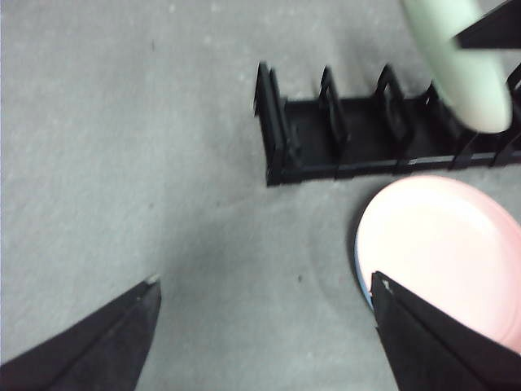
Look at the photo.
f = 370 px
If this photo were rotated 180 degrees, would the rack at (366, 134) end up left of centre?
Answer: yes
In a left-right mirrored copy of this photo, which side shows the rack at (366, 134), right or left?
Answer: left
